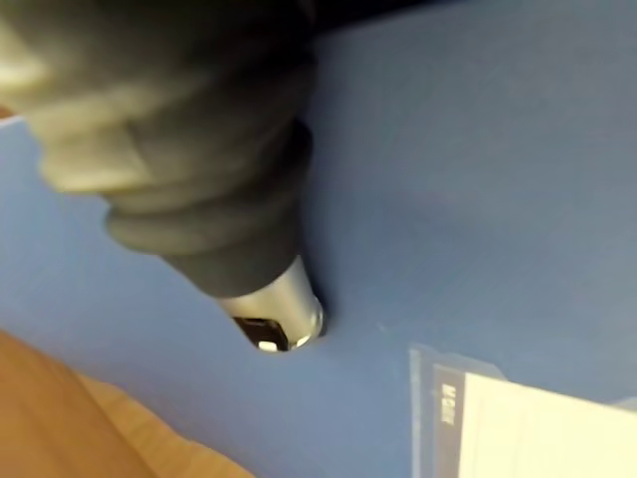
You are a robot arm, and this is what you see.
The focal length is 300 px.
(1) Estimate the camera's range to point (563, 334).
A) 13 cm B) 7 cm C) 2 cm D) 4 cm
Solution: A
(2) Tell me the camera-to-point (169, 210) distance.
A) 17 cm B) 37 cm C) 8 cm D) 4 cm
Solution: C
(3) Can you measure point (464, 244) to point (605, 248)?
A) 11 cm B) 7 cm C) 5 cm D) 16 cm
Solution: C
